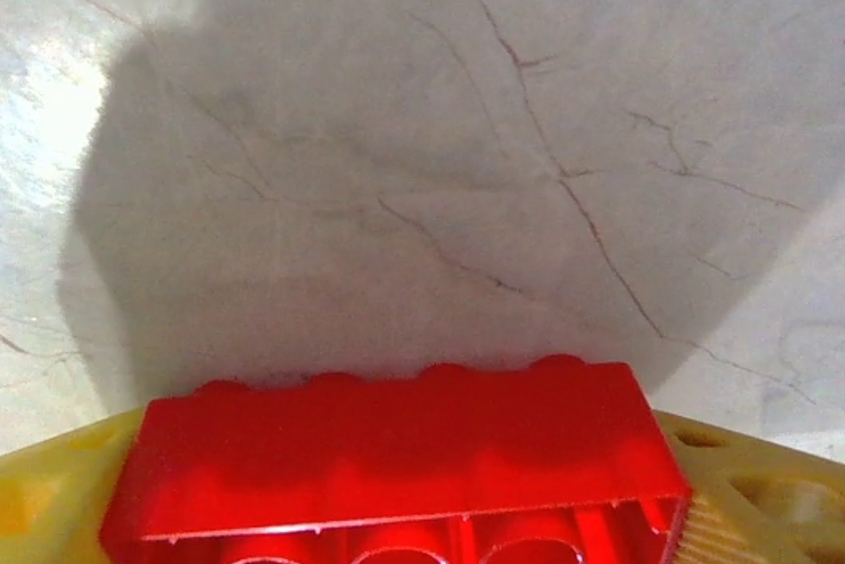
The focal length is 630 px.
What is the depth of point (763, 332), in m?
0.086
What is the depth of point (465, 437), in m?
0.072
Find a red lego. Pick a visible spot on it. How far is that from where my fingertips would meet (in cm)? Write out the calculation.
Where the fingertips would meet: at (398, 447), depth ≈ 9.3 cm
Red lego: at (454, 478), depth ≈ 6.8 cm
Ahead = object depth − fingertip depth = 6.8 − 9.3 = -2.5 cm
Right of the fingertips ≈ 0.6 cm
Down from the fingertips ≈ -0.6 cm
Distance = √(ahead² + right² + down²) = √((-2.5)² + 0.6² + (-0.6)²) = 2.6 cm
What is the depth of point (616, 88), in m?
0.067
